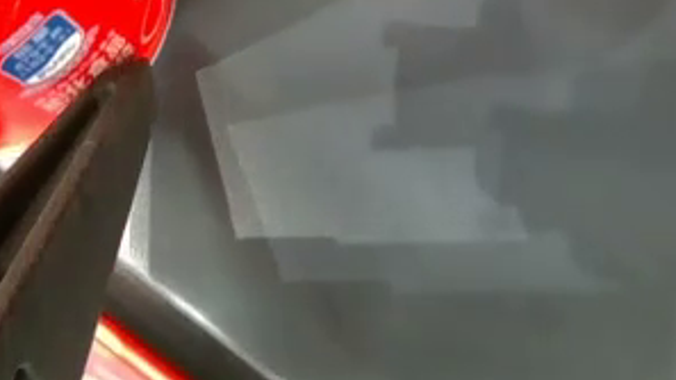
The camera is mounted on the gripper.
pixel (340, 76) depth estimate: 0.145 metres.
pixel (351, 347) range from camera: 0.140 metres.
est. distance pixel (661, 319) to pixel (340, 76): 0.078 metres.
